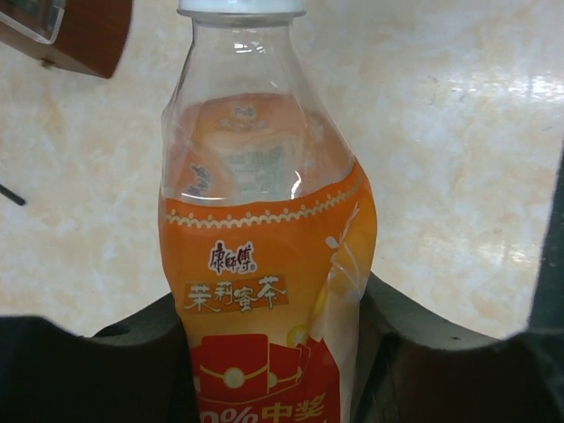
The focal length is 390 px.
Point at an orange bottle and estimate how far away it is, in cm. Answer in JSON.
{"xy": [268, 218], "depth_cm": 8.3}
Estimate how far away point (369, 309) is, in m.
0.093
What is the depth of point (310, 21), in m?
0.323
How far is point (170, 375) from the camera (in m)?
0.063
